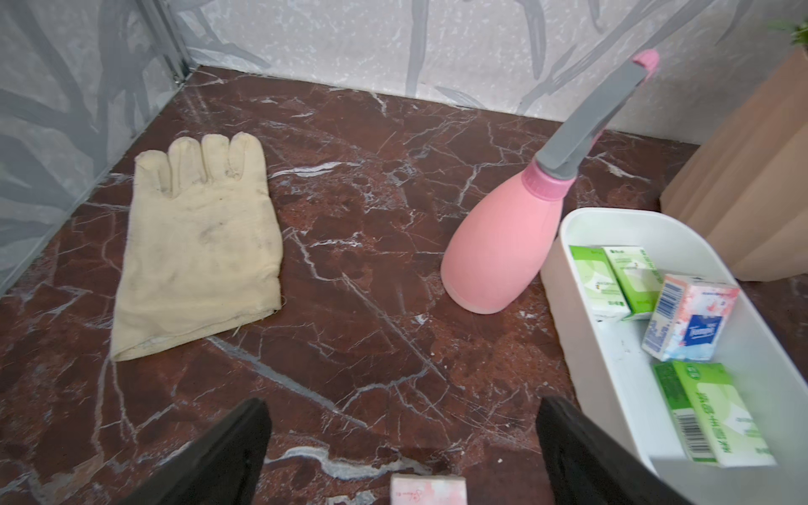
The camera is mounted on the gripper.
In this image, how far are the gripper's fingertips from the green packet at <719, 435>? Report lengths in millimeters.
The gap is 302 mm.
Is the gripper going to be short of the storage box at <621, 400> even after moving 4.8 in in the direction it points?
No.
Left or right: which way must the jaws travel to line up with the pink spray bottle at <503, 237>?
That's right.
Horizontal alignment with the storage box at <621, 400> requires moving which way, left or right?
Right, no doubt.
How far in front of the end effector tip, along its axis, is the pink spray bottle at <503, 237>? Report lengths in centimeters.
Close to 13.4 cm.
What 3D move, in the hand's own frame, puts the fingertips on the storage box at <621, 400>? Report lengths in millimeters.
You'd move 154 mm to the right, 91 mm down and 70 mm forward.
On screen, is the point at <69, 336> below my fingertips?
No.
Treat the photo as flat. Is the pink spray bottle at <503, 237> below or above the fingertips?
In the photo, the pink spray bottle at <503, 237> is above the fingertips.
